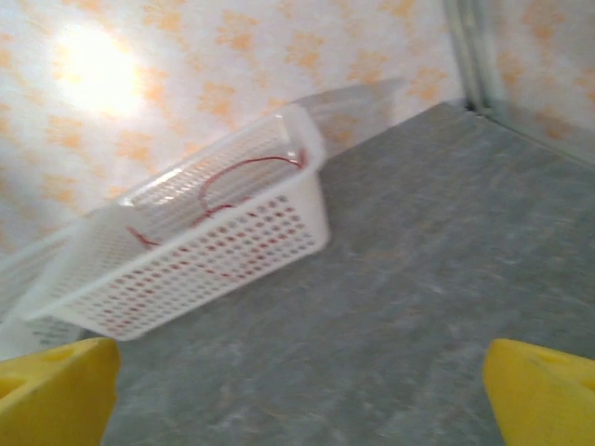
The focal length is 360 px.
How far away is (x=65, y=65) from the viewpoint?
47.8 centimetres

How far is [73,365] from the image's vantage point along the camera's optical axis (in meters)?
0.076

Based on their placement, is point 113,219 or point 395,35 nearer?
point 395,35

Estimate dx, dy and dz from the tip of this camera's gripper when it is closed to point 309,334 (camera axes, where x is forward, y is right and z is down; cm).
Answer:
(21.8, 0.6, 6.3)

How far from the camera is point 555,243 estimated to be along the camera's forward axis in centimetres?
27.0

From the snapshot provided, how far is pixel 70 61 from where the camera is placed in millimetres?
476

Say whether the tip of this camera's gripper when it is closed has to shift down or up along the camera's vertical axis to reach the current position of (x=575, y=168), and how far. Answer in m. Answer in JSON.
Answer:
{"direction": "up", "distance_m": 0.081}

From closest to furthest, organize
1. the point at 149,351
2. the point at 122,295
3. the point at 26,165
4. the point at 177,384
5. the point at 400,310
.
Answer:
the point at 400,310, the point at 177,384, the point at 122,295, the point at 149,351, the point at 26,165

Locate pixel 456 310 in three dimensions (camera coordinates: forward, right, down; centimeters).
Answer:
(26.4, 11.3, 6.6)

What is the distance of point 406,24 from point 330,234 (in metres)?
0.321

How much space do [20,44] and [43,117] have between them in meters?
0.092

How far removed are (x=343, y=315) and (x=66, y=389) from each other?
0.255m

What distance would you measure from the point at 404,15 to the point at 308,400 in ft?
1.614

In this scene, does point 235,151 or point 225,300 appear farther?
point 235,151

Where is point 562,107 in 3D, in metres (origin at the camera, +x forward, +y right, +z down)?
(0.409, 0.297, -0.128)

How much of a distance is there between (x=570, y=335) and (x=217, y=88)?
0.483 metres

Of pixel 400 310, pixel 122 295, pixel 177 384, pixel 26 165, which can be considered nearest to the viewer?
pixel 400 310

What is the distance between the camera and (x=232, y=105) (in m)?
0.528

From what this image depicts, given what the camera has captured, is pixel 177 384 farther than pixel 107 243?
No

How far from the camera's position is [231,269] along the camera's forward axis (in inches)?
14.78

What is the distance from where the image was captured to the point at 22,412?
6.3cm

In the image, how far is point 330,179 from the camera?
516 millimetres

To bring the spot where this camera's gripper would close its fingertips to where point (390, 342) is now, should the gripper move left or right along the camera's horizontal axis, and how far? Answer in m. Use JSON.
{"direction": "right", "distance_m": 0.066}

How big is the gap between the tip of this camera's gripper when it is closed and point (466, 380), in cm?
17.7

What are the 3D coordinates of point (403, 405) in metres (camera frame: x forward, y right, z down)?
(0.229, 0.065, 0.118)

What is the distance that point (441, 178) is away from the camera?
1.309 ft
